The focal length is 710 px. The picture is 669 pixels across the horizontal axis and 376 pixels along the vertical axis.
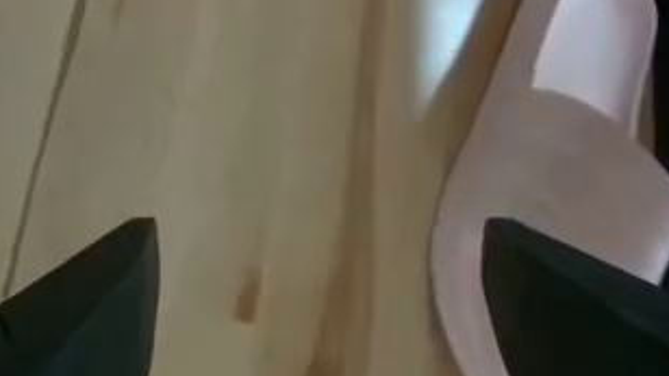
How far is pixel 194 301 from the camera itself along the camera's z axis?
23.7 centimetres

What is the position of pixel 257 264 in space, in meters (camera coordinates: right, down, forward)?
(-0.028, 0.027, 0.255)

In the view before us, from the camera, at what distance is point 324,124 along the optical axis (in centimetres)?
28.1

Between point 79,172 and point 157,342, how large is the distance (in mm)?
59

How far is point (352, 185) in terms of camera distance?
11.33 inches

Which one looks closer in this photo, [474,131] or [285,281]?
[285,281]

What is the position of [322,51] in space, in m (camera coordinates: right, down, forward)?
(-0.005, -0.056, 0.285)

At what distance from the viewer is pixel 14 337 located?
2.63 inches

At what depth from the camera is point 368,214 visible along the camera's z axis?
0.29m

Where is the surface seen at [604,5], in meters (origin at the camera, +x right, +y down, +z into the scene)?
(0.140, -0.096, 0.375)

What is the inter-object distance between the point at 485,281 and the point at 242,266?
148 millimetres

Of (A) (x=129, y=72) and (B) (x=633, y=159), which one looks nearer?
(A) (x=129, y=72)

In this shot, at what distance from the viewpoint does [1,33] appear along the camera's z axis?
20.2 cm

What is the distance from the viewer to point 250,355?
249 millimetres

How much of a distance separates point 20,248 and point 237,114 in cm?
9.0

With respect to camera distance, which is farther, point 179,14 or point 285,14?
point 285,14

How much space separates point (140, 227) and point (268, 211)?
0.522ft

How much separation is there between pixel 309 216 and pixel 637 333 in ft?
0.66

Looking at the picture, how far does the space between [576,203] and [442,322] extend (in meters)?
0.07

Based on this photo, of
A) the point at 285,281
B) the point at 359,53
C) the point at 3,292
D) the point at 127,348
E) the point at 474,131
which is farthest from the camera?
the point at 474,131

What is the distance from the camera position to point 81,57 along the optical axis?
218mm

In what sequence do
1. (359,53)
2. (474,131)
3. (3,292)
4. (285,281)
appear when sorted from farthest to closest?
(474,131)
(359,53)
(285,281)
(3,292)

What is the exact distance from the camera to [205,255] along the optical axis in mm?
241
